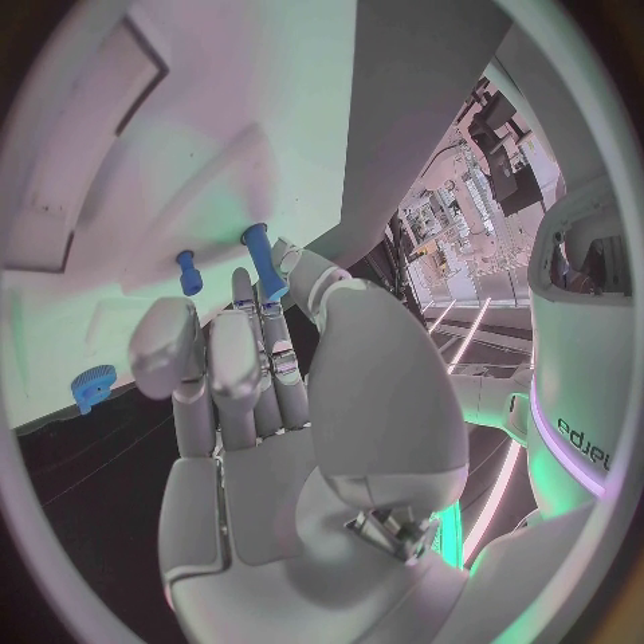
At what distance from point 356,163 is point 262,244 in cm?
9.5

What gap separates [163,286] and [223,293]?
0.087 metres

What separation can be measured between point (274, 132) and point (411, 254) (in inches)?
138.80

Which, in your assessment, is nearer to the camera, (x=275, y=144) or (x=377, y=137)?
(x=275, y=144)

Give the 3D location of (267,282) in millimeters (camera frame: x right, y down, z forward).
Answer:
(-33, -21, 120)

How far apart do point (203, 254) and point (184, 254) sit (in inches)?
0.64

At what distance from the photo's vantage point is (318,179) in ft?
0.392

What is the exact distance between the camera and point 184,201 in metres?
0.064

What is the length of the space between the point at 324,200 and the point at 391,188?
124 millimetres

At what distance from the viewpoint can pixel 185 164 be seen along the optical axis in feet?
0.167

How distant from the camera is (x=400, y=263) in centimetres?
61.1

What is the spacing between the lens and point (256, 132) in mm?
61

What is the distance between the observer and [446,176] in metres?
1.576

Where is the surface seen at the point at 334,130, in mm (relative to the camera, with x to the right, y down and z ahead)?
(11, -91, 85)

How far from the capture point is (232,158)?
0.214 feet

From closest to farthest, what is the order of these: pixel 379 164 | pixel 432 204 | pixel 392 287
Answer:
pixel 379 164 < pixel 392 287 < pixel 432 204

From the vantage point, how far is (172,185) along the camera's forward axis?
0.176ft

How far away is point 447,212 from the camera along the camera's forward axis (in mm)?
2394

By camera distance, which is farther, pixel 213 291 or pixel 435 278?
pixel 435 278

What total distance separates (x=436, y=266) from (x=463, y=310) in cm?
132.9

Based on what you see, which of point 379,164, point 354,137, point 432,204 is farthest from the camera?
point 432,204

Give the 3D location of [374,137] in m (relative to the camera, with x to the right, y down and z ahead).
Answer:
(0.045, -0.112, 0.106)
